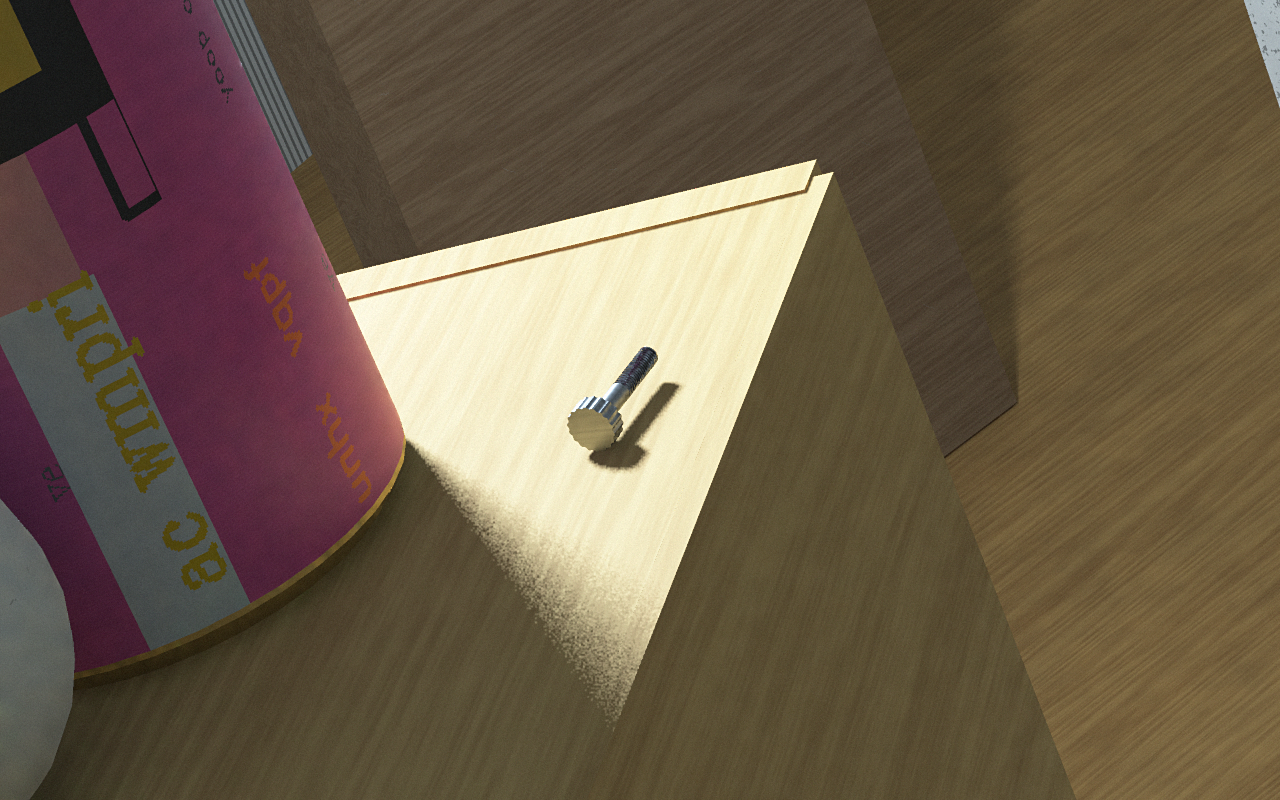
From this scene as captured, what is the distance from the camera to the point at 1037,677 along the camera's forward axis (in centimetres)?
323.4

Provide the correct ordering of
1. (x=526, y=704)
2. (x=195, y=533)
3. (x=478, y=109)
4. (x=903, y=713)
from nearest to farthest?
(x=526, y=704), (x=195, y=533), (x=903, y=713), (x=478, y=109)

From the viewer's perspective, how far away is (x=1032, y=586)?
3355 mm

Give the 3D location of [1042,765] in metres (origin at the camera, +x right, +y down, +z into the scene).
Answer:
(0.063, 0.057, 0.672)

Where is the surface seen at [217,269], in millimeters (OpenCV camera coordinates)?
(-55, -17, 559)

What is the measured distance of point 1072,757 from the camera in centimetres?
311.9

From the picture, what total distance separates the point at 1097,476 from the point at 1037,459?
7.7cm

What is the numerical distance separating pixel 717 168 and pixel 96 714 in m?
2.85

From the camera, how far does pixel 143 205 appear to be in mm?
550

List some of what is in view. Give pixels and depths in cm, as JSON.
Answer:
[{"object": "bolt", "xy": [602, 413], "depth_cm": 57.9}]

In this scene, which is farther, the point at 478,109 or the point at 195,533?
the point at 478,109

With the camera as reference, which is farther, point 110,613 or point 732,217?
point 732,217

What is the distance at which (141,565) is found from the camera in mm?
563

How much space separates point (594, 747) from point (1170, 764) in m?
2.59

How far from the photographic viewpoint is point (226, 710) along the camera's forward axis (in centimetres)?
55.7

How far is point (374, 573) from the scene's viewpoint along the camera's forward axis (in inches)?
22.67

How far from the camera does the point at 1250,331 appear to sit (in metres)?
3.59

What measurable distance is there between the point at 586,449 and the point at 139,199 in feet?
0.24
